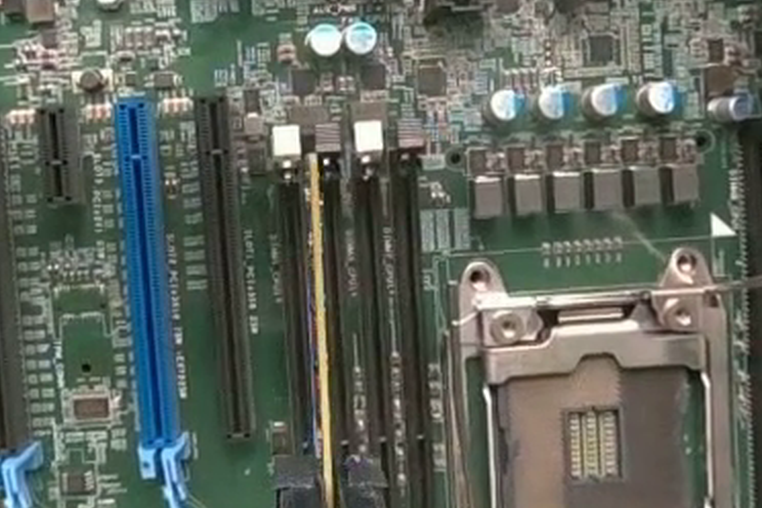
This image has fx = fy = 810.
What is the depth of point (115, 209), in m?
0.215
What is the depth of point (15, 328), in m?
0.212
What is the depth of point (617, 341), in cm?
21.0
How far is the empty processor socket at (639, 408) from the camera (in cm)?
22.2
